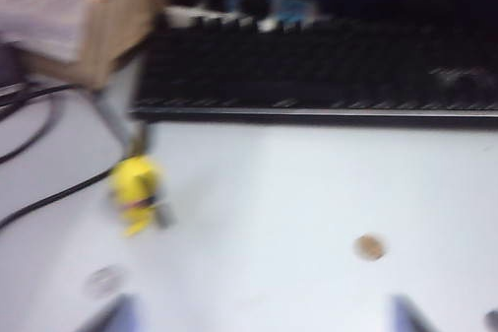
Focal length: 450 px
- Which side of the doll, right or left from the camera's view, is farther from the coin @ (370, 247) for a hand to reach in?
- Left
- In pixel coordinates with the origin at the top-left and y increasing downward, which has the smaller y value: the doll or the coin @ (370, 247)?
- The doll
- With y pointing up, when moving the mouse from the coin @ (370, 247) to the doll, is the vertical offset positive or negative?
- Positive
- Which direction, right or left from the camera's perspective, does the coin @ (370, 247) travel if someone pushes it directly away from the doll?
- Right
